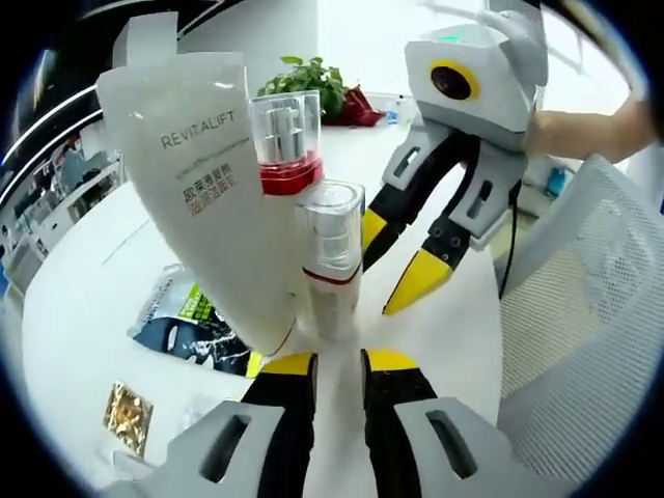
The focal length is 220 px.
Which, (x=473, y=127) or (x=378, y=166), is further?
(x=378, y=166)

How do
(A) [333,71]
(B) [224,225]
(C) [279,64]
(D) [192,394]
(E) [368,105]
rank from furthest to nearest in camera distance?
(C) [279,64], (E) [368,105], (A) [333,71], (D) [192,394], (B) [224,225]

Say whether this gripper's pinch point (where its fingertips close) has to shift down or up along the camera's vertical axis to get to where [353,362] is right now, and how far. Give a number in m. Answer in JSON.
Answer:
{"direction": "down", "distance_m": 0.036}

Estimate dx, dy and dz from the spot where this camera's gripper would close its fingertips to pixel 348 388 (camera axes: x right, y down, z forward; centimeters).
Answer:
(1.1, 5.1, 1.2)

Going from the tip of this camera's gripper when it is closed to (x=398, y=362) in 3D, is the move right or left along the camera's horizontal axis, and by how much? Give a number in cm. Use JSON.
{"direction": "right", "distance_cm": 3.0}

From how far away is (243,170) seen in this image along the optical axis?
0.246 ft

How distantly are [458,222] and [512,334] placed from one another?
15.0 cm

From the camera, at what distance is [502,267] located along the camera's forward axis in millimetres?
217

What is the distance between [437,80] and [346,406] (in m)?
0.21

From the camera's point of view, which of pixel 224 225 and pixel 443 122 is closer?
pixel 224 225

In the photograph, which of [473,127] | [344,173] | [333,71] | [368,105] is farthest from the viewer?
[368,105]

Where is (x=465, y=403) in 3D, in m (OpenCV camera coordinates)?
(0.099, 0.119, 0.116)

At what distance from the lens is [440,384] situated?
132 millimetres

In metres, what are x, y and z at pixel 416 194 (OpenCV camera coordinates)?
(0.053, -0.036, 0.136)

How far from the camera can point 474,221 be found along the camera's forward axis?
102mm

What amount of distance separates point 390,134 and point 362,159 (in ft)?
1.22

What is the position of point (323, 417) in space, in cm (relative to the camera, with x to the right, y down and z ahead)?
(-0.9, 11.6, 11.9)

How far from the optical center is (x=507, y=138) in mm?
81

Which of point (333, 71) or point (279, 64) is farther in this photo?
point (279, 64)

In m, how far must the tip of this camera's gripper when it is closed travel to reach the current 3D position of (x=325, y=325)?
0.02

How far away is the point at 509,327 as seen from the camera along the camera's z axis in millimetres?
160

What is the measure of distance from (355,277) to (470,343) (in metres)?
0.13

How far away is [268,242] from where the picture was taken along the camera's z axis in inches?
3.93

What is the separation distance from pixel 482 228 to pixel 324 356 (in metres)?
0.14

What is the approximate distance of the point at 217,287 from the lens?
77 millimetres

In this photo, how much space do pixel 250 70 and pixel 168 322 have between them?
9.502ft

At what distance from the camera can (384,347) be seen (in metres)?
0.16
